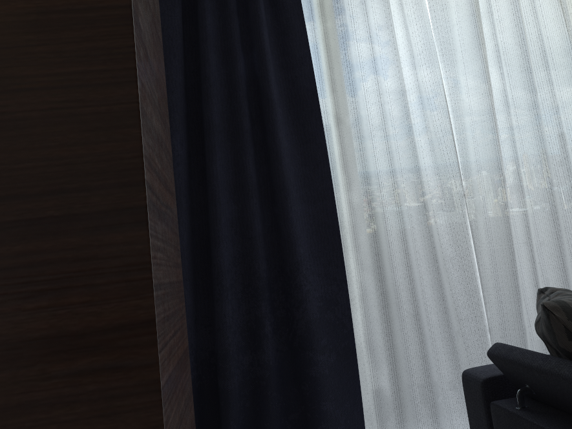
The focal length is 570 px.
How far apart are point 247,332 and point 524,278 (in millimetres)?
1247

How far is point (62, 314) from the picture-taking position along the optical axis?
0.71m

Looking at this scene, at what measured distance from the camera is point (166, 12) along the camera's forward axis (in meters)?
2.40

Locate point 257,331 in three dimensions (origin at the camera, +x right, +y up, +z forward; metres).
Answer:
(-0.11, -0.46, 2.34)

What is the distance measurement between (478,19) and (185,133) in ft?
4.79

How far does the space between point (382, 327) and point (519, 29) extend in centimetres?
153

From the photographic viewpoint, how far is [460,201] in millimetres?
2551

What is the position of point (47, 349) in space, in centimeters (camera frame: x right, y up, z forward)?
(-28, -16, 71)

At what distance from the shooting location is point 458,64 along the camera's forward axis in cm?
263

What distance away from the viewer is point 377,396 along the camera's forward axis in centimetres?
248

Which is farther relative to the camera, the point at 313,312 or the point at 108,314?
the point at 313,312

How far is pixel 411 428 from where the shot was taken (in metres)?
2.44

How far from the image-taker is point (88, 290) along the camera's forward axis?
0.72 m

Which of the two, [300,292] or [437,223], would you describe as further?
[437,223]

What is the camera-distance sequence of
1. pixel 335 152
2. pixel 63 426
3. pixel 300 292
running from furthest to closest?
pixel 335 152, pixel 300 292, pixel 63 426

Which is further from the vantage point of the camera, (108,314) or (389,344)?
(389,344)

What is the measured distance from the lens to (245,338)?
236 centimetres

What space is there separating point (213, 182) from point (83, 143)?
5.26ft

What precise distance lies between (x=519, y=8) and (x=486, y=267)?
124 cm

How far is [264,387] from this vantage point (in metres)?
2.32

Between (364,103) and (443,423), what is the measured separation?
1.40 m

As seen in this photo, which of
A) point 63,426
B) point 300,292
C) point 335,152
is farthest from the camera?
point 335,152

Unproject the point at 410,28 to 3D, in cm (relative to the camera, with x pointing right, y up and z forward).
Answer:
(59, 89, 264)
